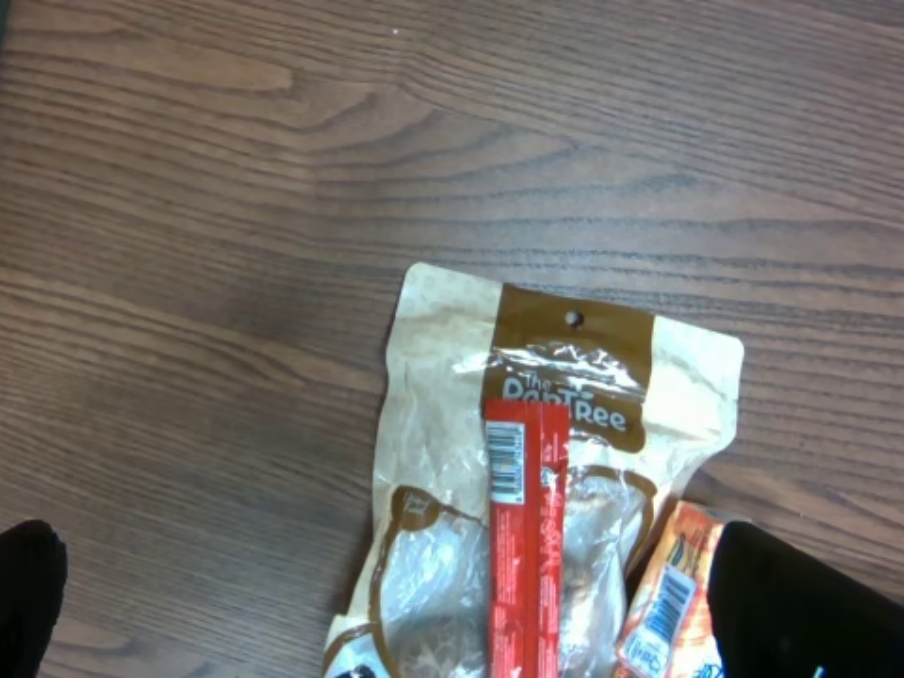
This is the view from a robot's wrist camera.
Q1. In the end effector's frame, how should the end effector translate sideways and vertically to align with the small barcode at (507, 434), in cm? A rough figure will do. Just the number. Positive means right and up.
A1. (5, -7)

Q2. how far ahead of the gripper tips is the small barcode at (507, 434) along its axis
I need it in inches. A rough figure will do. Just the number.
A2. 5

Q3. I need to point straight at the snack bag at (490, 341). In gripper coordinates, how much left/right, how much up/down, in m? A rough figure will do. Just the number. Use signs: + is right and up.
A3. (0.05, -0.04)

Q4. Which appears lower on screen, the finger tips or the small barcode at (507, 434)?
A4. the finger tips

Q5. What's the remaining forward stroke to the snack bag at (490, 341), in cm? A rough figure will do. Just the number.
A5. 17

